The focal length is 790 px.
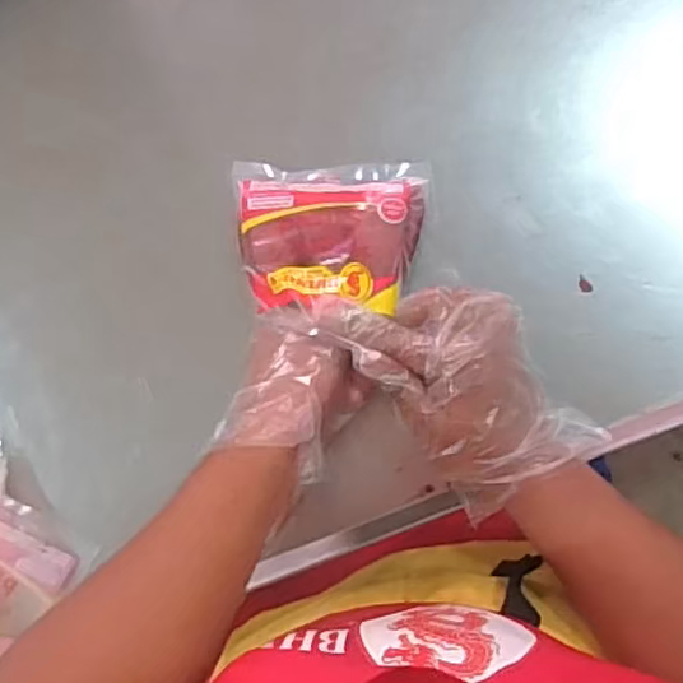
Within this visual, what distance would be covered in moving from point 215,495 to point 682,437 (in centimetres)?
104.5

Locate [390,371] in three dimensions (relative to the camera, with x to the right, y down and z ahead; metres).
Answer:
(0.035, 0.021, 0.532)

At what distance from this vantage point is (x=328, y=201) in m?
0.595

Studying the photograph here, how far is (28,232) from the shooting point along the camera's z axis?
69.0cm

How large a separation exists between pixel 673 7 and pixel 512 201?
0.602ft

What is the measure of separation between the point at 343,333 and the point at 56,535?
314 millimetres

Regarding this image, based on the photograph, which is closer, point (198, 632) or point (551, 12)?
point (198, 632)

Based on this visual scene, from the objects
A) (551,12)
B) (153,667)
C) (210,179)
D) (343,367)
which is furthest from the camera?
(210,179)

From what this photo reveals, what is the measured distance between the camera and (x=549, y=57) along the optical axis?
60.3cm

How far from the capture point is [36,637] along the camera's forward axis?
426 mm

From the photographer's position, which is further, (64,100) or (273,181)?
(64,100)

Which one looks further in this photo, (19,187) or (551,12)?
(19,187)

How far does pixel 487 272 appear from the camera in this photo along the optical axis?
1.996 ft

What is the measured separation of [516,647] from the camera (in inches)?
14.59

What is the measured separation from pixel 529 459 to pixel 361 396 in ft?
0.416

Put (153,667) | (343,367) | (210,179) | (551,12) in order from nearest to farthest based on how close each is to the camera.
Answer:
1. (153,667)
2. (343,367)
3. (551,12)
4. (210,179)

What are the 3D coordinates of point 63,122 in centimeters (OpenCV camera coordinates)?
(-22.6, -17.8, 68.3)

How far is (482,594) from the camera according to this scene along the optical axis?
53.7 centimetres

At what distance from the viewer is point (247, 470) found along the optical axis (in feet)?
1.612

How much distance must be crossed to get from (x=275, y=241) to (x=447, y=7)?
0.228 m

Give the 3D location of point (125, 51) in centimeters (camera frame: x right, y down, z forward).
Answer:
(-17.2, -23.3, 67.0)

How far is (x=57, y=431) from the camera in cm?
67.6

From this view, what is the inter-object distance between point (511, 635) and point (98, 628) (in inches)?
8.66
